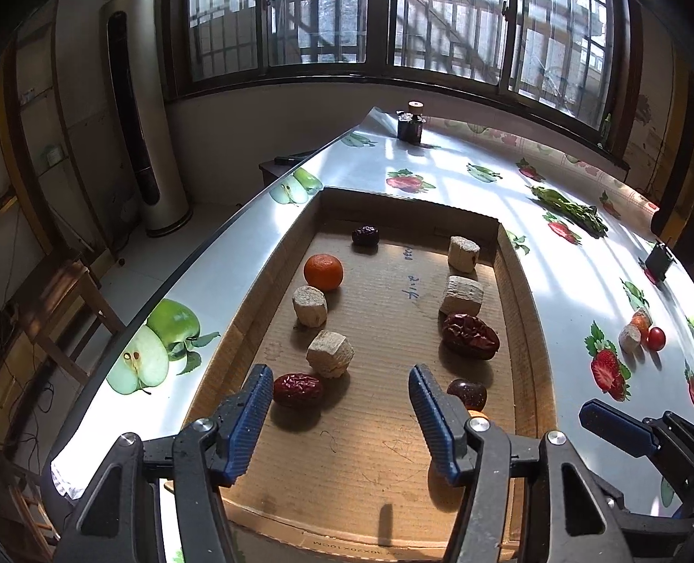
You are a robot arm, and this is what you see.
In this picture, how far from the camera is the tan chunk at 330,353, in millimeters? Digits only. 160
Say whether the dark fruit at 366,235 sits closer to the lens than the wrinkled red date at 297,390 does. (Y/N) N
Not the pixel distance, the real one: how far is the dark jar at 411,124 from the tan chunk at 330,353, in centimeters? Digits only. 56.9
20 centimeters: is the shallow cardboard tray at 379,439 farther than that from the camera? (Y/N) N
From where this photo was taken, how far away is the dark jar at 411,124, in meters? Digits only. 0.541
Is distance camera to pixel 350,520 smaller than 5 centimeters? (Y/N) N
